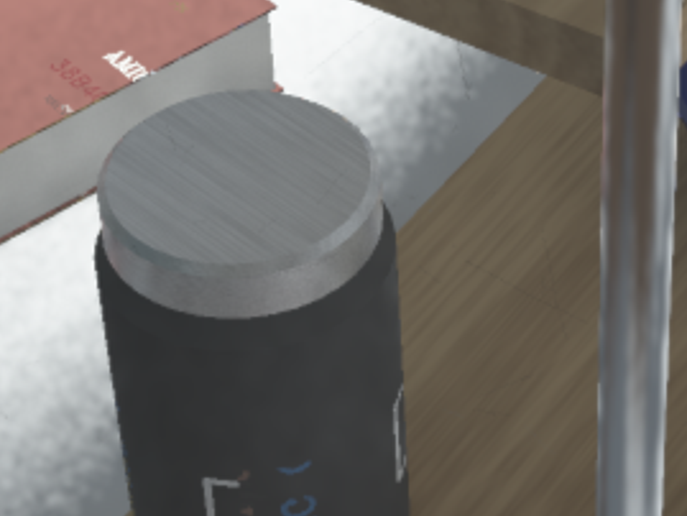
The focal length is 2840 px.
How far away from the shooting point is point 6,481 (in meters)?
0.710

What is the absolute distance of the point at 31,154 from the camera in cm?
76.6

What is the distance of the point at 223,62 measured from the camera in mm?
795

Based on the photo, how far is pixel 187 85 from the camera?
2.595 ft
